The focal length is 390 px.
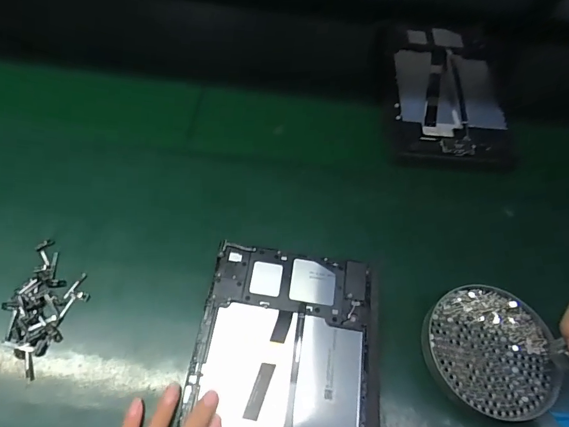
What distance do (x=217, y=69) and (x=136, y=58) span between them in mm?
138

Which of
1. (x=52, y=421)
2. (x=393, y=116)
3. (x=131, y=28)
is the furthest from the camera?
(x=131, y=28)

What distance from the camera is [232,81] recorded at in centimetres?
65.9

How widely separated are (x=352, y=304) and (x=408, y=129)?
0.772 feet

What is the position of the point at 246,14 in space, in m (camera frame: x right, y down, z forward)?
(-0.065, -0.335, 0.650)

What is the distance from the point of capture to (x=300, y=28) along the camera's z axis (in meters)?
0.625

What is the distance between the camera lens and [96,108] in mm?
487

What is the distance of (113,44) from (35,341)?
0.508 m

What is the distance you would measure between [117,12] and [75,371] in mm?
570

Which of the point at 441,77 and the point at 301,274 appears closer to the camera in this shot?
the point at 301,274

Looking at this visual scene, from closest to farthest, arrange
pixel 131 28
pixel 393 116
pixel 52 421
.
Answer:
1. pixel 52 421
2. pixel 393 116
3. pixel 131 28

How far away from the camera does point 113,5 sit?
63.1 centimetres

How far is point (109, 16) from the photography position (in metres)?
0.632

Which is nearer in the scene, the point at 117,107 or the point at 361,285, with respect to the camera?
the point at 361,285

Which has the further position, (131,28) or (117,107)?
(131,28)

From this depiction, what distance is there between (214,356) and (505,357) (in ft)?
0.867

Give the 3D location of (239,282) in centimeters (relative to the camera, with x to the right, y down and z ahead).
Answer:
(-4.3, 6.6, 36.5)

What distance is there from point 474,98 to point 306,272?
1.102 feet

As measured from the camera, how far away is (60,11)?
0.610m

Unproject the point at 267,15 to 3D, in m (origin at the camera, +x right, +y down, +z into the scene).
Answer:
(-0.028, -0.324, 0.634)

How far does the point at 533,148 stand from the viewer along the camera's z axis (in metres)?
0.636

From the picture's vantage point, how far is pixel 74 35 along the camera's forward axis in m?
0.625

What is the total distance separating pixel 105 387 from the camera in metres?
0.323
